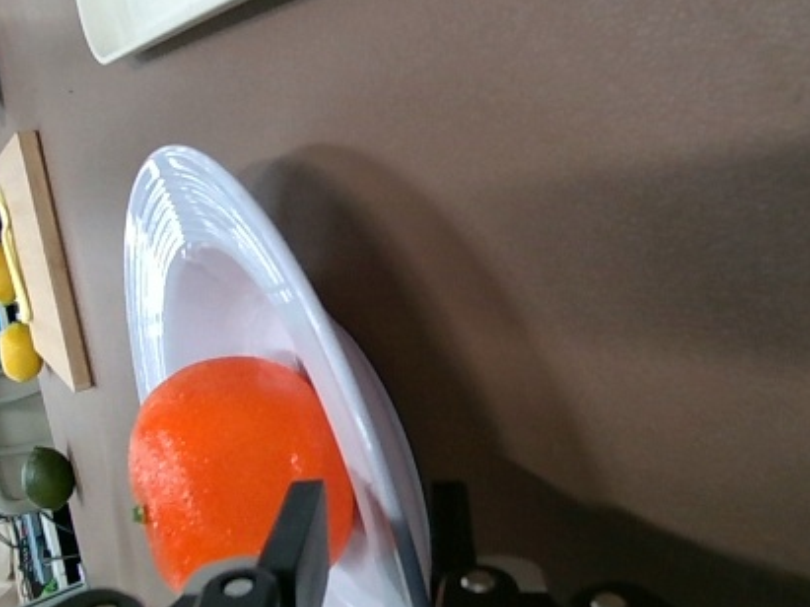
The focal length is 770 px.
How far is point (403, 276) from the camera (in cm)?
19.1
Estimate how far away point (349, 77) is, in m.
0.193
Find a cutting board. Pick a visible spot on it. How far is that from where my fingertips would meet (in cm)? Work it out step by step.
Where the fingertips would meet: at (376, 521), depth ≈ 16.4 cm
Cutting board: at (20, 176), depth ≈ 71.6 cm
Ahead = object depth - fingertip depth = 71.6 - 16.4 = 55.2 cm
Right of the fingertips ≈ -37.2 cm
Down from the fingertips ≈ -12.3 cm
Total distance = √(ahead² + right² + down²) = √(55.2² + (-37.2)² + (-12.3)²) = 67.7 cm
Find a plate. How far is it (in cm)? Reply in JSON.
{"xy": [217, 284], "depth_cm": 25.5}
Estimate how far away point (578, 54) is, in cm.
12.8
